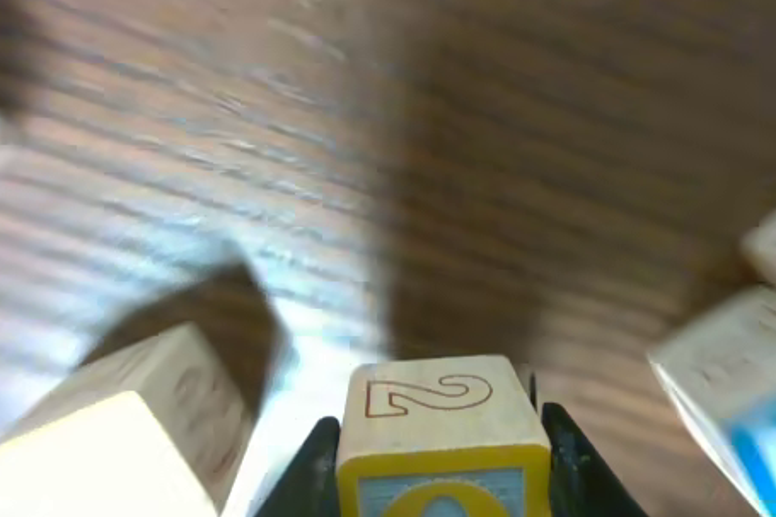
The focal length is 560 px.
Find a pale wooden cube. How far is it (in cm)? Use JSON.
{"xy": [444, 441], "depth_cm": 7.8}
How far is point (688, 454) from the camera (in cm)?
13.5
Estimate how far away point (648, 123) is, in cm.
11.2
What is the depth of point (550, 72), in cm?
10.8
